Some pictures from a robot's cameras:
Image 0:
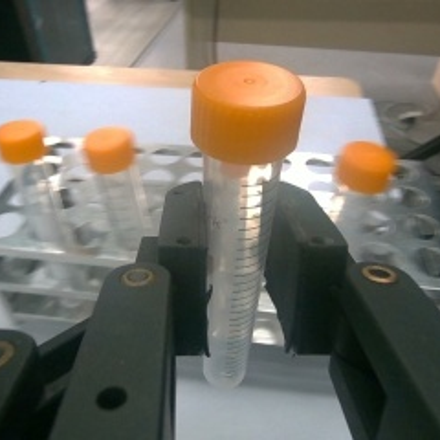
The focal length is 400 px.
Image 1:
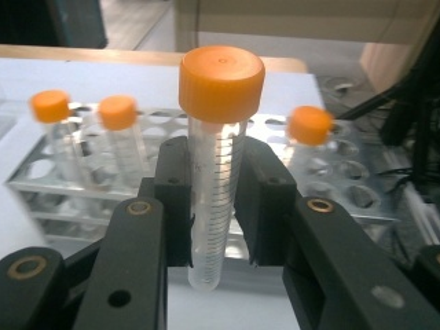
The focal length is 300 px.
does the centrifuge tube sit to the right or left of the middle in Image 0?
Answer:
Left.
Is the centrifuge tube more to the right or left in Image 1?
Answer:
Left.
